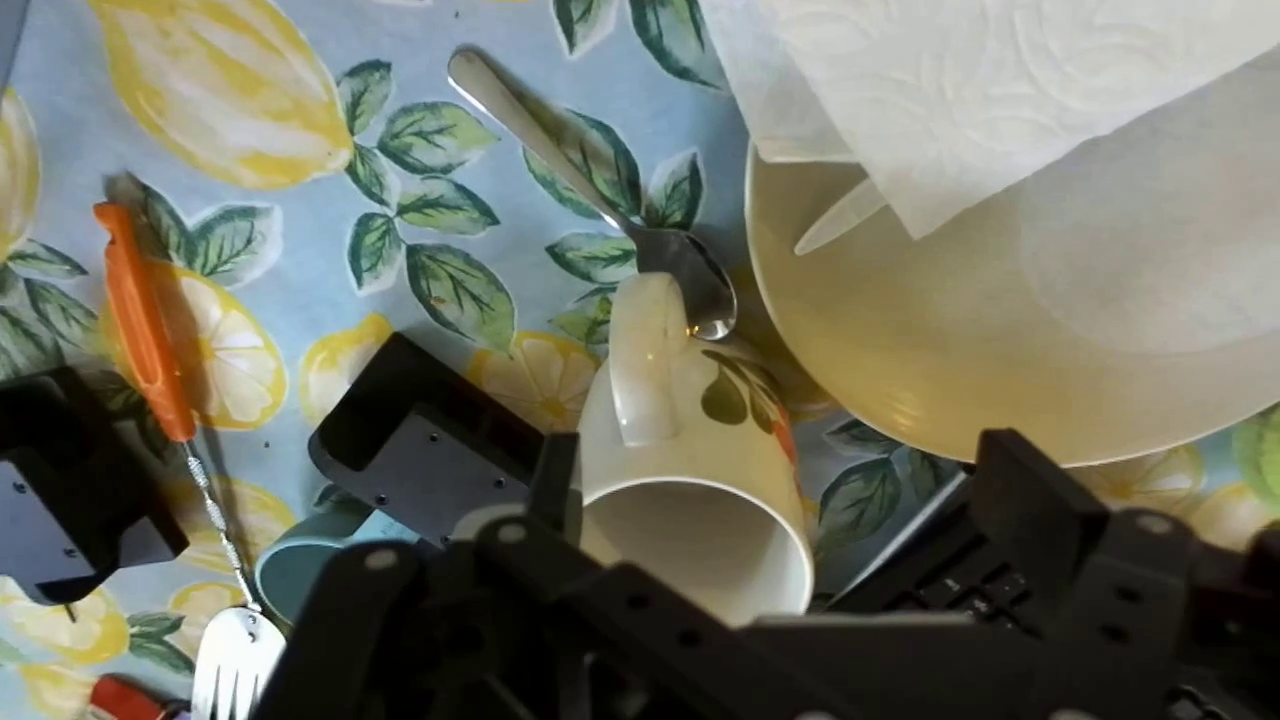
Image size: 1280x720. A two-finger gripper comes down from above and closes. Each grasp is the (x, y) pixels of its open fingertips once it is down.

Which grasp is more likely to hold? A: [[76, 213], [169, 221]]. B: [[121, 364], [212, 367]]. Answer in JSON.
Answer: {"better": "B", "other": "off_balance"}

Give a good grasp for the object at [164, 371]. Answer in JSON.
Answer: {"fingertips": [[108, 321], [193, 326]]}

